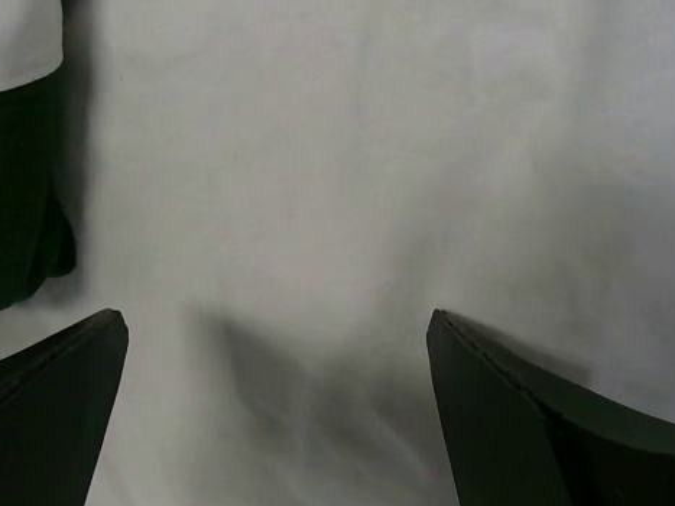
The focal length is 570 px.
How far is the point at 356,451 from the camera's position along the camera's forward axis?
165 mm

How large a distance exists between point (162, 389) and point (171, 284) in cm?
3.9

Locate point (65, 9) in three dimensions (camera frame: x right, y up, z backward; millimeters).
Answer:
(-92, 83, -186)

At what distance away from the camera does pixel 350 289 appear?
15.8 cm

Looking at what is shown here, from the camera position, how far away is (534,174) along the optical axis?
0.135 metres

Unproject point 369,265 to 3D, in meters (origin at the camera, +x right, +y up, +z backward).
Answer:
(0.008, -0.003, -0.155)

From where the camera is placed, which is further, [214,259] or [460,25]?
[214,259]

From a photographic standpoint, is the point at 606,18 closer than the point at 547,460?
No

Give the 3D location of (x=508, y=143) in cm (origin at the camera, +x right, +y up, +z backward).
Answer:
(4.0, 2.6, -13.6)

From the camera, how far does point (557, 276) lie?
136 millimetres

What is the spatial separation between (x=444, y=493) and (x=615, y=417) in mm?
85

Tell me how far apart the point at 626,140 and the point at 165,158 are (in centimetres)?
12.9

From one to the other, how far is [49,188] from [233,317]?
0.254ft

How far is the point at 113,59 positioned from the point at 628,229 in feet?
0.518

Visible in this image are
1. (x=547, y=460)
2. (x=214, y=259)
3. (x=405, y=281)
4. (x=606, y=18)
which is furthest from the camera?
(x=214, y=259)

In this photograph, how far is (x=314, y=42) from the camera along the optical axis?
5.98 inches

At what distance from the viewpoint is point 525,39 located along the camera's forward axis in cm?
13.1

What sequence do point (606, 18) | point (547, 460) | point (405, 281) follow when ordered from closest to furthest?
point (547, 460) < point (606, 18) < point (405, 281)

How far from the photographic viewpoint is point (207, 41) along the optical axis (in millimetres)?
165

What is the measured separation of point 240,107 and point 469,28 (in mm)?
66

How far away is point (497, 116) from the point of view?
0.446 feet

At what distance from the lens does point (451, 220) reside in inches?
5.67

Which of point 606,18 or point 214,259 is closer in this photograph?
point 606,18
